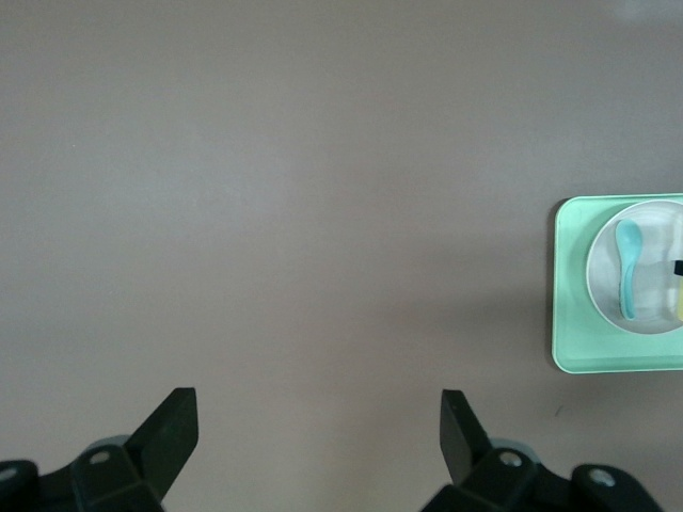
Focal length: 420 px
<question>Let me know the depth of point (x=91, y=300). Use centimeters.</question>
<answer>61.3 cm</answer>
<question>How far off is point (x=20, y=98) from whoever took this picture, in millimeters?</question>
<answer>584 mm</answer>
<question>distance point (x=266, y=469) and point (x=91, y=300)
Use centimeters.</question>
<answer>37.1 cm</answer>
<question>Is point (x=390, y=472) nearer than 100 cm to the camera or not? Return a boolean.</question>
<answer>true</answer>
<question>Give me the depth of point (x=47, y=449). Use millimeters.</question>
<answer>635 mm</answer>
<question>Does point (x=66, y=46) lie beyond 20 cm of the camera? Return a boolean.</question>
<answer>true</answer>
